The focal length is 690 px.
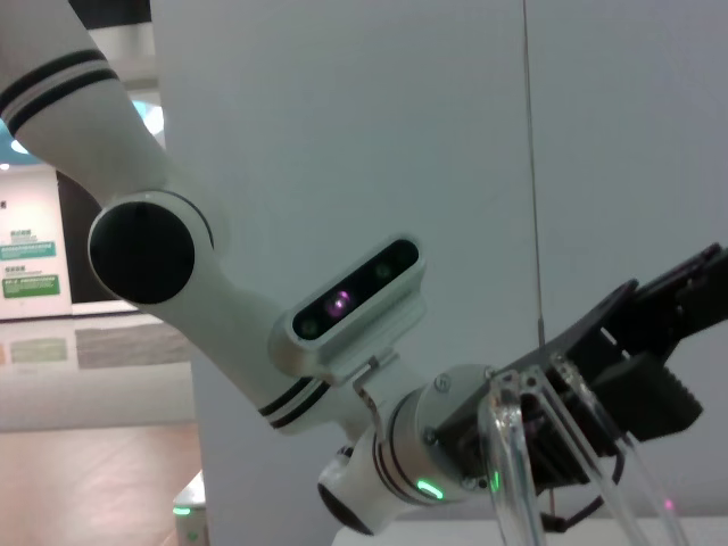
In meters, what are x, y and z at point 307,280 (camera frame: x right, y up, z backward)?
(-0.069, -0.006, -0.746)

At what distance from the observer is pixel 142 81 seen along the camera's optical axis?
13.461ft

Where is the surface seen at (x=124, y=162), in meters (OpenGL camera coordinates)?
(-0.133, 0.061, -0.374)

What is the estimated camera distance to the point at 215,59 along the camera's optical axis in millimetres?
732

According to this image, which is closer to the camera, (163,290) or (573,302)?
(163,290)

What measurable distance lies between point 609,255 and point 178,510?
1925 mm

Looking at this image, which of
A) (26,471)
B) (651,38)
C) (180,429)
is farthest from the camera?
(180,429)

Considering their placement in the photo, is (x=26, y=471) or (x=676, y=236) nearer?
(x=676, y=236)

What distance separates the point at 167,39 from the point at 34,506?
2.94m

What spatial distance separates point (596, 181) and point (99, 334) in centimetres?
584.0

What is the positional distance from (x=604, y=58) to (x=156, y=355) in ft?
17.09

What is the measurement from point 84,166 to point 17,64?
6.1 centimetres

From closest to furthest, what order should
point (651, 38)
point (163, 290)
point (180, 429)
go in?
1. point (163, 290)
2. point (651, 38)
3. point (180, 429)

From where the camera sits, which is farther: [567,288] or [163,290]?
[567,288]

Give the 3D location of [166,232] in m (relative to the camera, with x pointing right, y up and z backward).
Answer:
(-0.105, 0.022, -0.355)

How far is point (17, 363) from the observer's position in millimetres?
5231

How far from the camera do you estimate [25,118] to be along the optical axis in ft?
1.20

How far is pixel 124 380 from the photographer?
16.557 feet

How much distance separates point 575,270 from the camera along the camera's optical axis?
70.0 centimetres

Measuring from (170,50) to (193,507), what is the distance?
182.0 cm

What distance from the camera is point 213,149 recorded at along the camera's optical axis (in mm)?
744

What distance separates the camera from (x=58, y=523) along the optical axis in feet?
9.35

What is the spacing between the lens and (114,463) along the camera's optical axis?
3.57 meters
